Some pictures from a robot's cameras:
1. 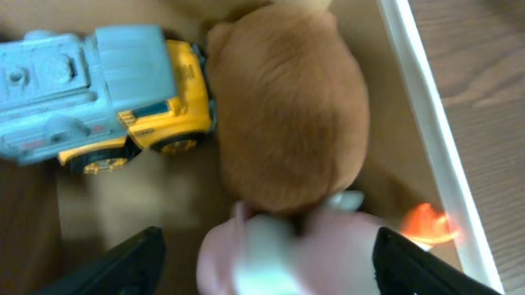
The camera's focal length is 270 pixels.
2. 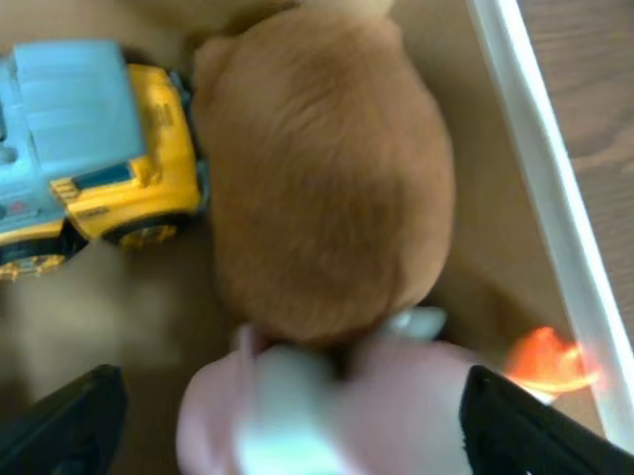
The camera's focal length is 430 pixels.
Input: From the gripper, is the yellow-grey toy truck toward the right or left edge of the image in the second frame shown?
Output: Left
